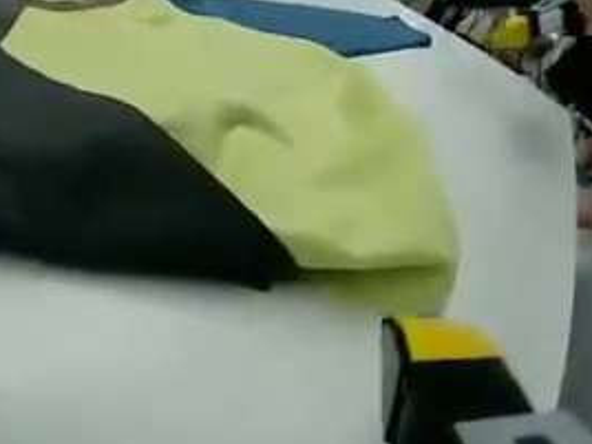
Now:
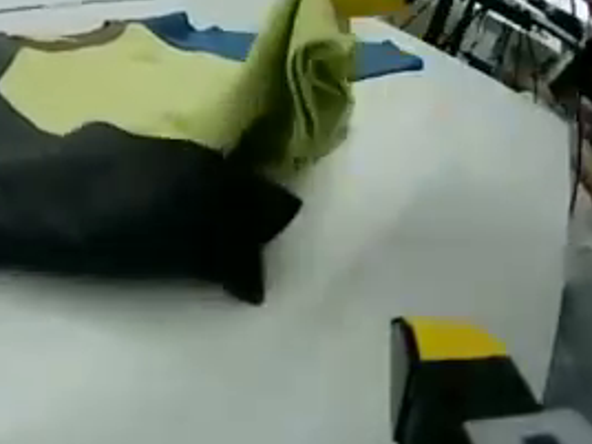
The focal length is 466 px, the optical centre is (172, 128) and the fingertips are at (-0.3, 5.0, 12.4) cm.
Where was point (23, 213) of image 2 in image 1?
[23, 184]
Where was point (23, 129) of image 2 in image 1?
[27, 90]
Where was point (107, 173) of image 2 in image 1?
[113, 143]
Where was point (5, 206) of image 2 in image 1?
[5, 177]
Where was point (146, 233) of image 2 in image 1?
[153, 212]
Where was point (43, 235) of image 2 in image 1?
[44, 209]
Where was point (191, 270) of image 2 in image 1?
[197, 253]
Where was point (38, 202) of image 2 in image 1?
[40, 172]
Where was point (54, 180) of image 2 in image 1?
[57, 148]
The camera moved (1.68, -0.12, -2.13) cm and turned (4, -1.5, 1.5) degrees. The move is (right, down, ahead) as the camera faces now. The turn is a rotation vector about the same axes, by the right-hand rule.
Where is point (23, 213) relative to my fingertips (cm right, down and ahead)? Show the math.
In image 1: (23, 184)
Lens distortion: too large to triangulate
Depth by eye: about 19.4 cm
Right of the camera: about -6.5 cm
Down from the camera: about 3.7 cm
Offset = (right, down, depth) - fingertips = (-6.5, 3.7, 19.4) - (-0.3, 5.0, 12.4) = (-6.2, -1.3, 7.0) cm
Between the fingers? no
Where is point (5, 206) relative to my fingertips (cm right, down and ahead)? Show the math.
In image 1: (5, 177)
Lens distortion: too large to triangulate
Depth by eye: about 19.5 cm
Right of the camera: about -7.4 cm
Down from the camera: about 3.5 cm
Offset = (right, down, depth) - fingertips = (-7.4, 3.5, 19.5) - (-0.3, 5.0, 12.4) = (-7.1, -1.5, 7.1) cm
Between the fingers? no
